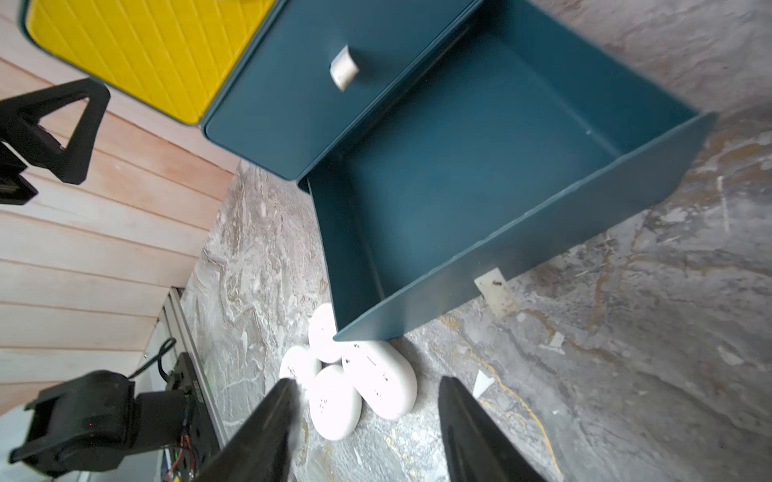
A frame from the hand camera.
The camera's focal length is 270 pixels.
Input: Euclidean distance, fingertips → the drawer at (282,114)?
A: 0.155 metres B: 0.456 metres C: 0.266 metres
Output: A
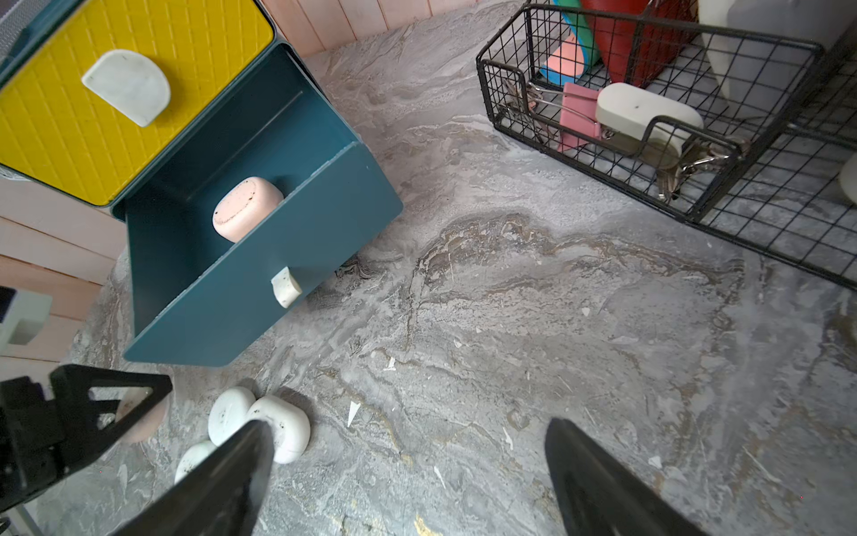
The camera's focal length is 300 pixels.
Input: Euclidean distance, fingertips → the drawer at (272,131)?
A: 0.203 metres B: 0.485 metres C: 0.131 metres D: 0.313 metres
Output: D
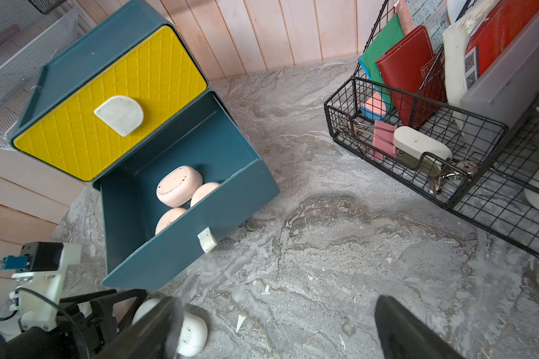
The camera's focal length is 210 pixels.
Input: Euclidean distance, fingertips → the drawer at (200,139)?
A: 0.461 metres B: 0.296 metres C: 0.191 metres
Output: B
